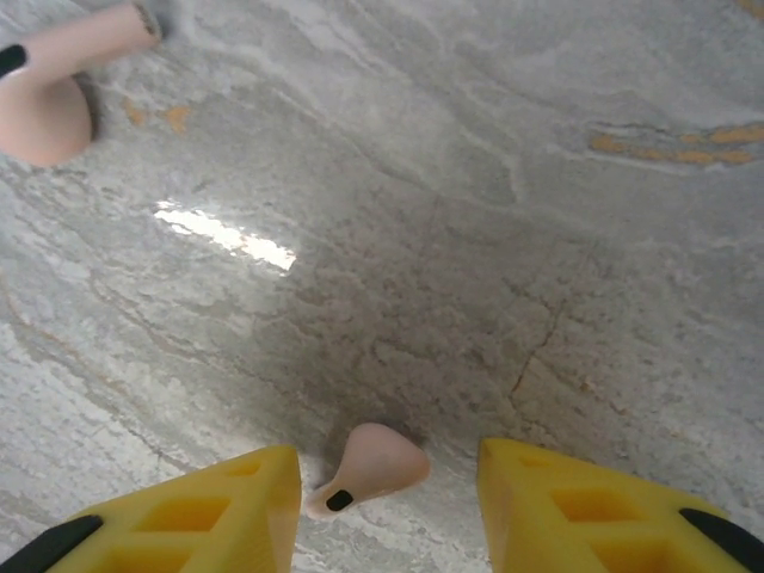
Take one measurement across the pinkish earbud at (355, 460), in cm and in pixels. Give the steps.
True span: about 1.1 cm
Endpoints: (347, 440), (372, 498)
Apparent span = sqrt((372 - 347)^2 + (498 - 440)^2) = 63 px
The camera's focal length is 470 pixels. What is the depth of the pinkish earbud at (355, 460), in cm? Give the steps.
Distance = focal length * true span / apparent span = 470 * 1.1 / 63 = 8.2 cm
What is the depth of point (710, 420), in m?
0.080
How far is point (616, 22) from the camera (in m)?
0.061
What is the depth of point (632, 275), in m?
0.073
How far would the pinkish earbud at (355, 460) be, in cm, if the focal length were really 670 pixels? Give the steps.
Distance = focal length * true span / apparent span = 670 * 1.1 / 63 = 11.7 cm
